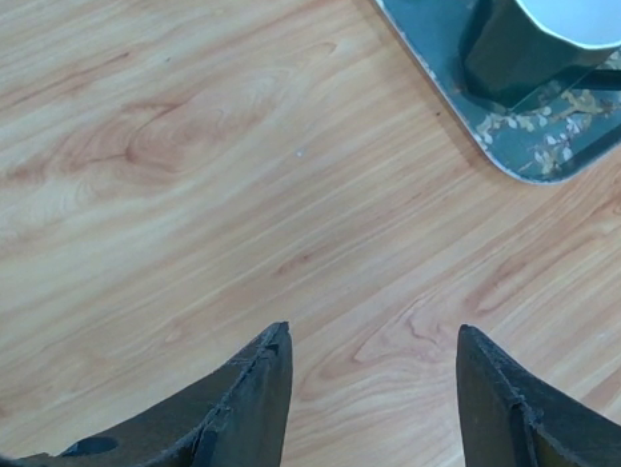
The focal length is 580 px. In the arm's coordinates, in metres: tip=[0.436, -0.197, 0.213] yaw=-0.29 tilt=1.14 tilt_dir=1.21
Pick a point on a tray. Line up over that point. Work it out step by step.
Tray: at (528, 142)
Going straight down, the gripper lands at: (319, 376)
Offset right in the picture: about 0.134 m
Offset up in the picture: about 0.159 m
Picture right, in the arm's axes = (cos(yaw), sin(yaw)) = (cos(-0.29), sin(-0.29)) = (0.958, -0.286)
Picture up, in the arm's axes = (-sin(yaw), cos(yaw)) = (0.286, 0.958)
Move = offset right * picture right + offset up * picture up = 0.134 * (0.958, -0.286) + 0.159 * (0.286, 0.958) = (0.174, 0.114) m
Goal = tip + move = (0.436, -0.197) + (0.174, 0.114) = (0.610, -0.083) m
Length of the move = sqrt(0.174^2 + 0.114^2) = 0.208 m
Already lined up (within 0.02 m)? 0.208 >= 0.02, so no
